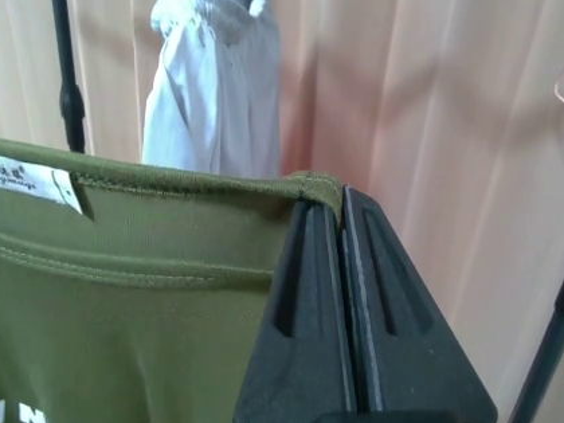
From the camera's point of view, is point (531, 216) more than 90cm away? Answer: No.
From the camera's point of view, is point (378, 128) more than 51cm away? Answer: Yes.
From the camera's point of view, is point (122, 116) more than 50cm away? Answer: Yes.
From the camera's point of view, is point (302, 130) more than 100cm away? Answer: No.
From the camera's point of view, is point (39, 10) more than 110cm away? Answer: No.
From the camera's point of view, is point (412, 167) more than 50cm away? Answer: Yes.
